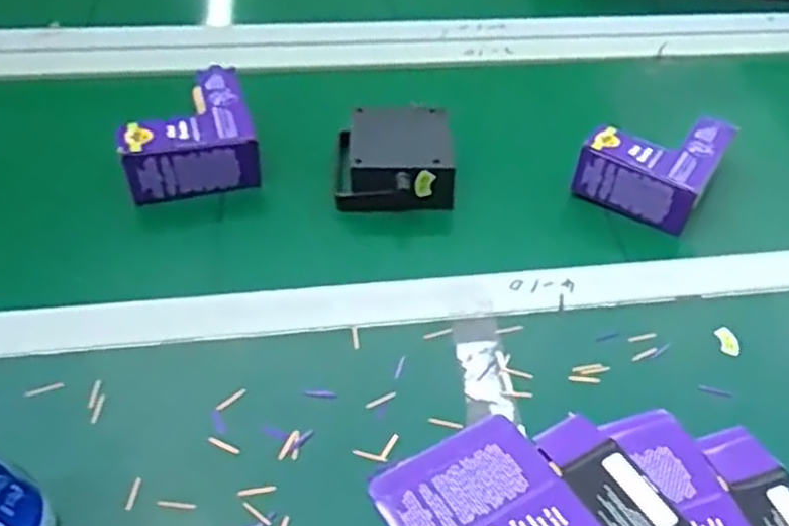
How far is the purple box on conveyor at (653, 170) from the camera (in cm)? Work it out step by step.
Edge pixels: (589, 135), (710, 183)
Real span ≈ 10.6 cm
Apparent span = √((710 − 589)² + (183 − 135)²) = 130 px
Focal length ≈ 780 px
Depth = focal length × real span / apparent span = 780 × 10.6 / 130 = 63.6 cm
